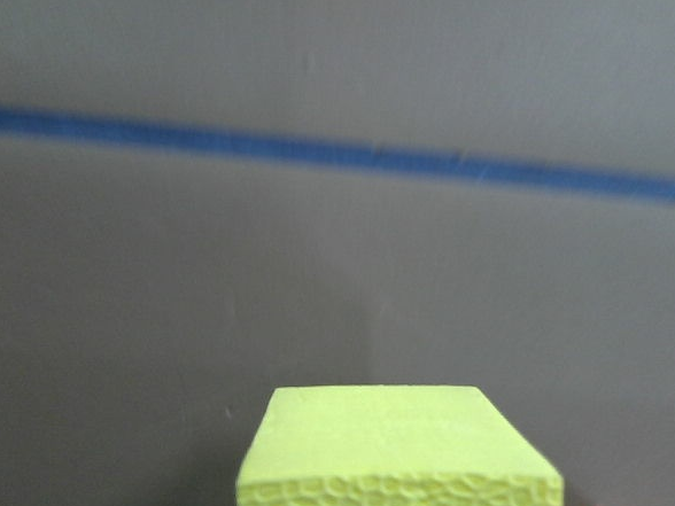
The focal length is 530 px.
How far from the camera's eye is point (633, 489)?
20.1 cm

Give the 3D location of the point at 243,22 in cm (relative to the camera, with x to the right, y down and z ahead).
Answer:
(-3.5, -8.7, 20.0)

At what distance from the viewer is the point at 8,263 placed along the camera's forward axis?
7.65 inches

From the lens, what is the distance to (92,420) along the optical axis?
0.635 feet

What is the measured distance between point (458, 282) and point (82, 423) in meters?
0.147

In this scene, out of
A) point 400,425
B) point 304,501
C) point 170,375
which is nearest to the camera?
point 304,501

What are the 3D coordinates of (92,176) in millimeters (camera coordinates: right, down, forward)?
(-90, -28, 197)

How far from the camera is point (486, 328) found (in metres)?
0.201

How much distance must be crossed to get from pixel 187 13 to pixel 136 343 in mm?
124

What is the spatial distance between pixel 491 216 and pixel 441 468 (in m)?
0.118

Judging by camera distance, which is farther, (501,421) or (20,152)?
(20,152)

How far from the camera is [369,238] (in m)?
0.200

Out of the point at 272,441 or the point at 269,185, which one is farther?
the point at 269,185

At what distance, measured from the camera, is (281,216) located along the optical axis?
0.199 m

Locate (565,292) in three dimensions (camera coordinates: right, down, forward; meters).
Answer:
(0.087, 0.015, 0.203)

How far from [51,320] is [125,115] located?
0.080 meters

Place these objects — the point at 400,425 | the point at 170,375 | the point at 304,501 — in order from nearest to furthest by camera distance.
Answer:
1. the point at 304,501
2. the point at 400,425
3. the point at 170,375

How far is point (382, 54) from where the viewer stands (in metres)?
0.203

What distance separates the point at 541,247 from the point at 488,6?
95mm

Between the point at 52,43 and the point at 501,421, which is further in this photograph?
the point at 52,43

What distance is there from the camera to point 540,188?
0.204 metres

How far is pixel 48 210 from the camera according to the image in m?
0.196

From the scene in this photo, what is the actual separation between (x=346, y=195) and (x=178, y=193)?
0.203 ft
